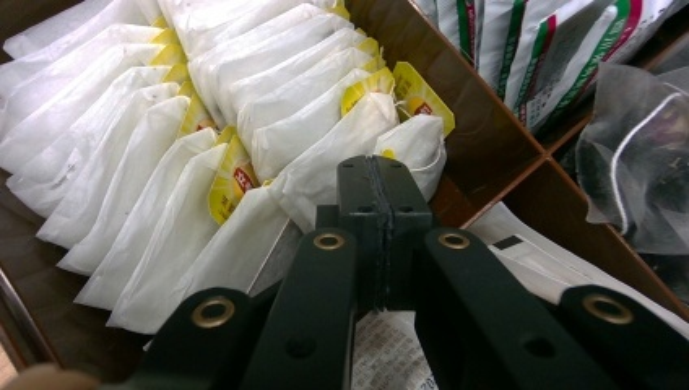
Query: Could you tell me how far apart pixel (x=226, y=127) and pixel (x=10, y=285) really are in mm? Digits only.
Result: 65
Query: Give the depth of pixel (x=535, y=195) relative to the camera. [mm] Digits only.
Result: 108
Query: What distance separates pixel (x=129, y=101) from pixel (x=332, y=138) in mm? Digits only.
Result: 61
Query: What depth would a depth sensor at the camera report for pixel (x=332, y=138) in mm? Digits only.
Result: 112
